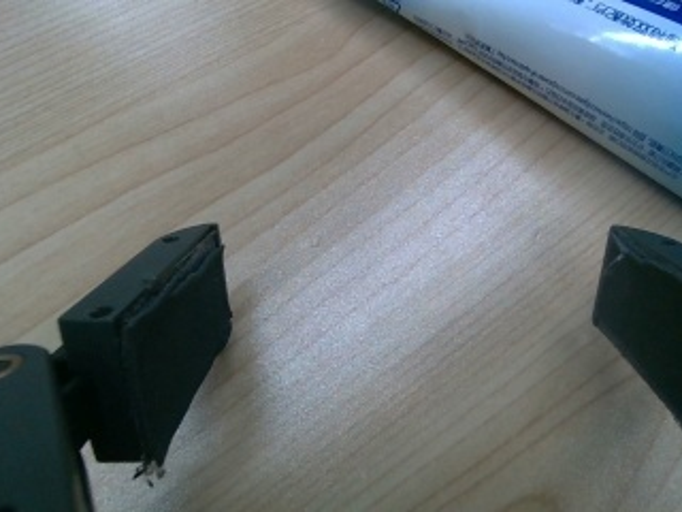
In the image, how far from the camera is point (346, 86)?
0.450ft

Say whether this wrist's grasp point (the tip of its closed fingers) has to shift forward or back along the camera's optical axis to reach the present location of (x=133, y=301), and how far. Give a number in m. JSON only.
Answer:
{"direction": "back", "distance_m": 0.038}

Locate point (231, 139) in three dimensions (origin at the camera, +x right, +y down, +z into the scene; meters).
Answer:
(-0.030, -0.032, 0.131)

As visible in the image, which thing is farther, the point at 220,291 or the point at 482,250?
the point at 482,250

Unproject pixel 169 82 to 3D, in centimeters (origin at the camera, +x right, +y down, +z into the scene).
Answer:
(-5.0, -5.1, 14.0)

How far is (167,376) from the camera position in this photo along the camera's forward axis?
0.07 m

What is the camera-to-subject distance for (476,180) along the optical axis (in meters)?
0.12

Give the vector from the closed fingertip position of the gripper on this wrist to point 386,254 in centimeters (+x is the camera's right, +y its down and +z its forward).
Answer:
(-0.3, 0.4, 0.8)

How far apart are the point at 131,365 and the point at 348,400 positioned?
4.9cm

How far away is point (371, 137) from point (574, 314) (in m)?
0.07

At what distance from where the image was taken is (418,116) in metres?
0.13

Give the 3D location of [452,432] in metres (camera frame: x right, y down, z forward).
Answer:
(0.024, 0.038, 0.098)

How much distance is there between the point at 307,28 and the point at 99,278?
9.6 cm

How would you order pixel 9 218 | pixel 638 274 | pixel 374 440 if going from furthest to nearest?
pixel 9 218, pixel 374 440, pixel 638 274

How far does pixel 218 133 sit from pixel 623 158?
0.11m

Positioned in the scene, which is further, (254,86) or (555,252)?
(254,86)

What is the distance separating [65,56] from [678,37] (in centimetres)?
16.6

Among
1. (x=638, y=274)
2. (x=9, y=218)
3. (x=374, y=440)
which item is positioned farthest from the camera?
(x=9, y=218)

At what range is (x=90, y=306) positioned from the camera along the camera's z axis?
6.8 cm

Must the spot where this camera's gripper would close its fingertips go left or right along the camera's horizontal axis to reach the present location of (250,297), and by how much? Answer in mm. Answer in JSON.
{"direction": "left", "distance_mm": 36}

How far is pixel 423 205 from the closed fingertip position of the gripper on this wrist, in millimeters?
17

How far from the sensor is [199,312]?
8.5cm

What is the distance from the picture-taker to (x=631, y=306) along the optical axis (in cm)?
8.0

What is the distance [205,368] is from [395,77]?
0.10 metres

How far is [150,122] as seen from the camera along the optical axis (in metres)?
0.13

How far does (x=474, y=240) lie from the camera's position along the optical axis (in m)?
0.12

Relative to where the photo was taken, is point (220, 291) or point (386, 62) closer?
point (220, 291)
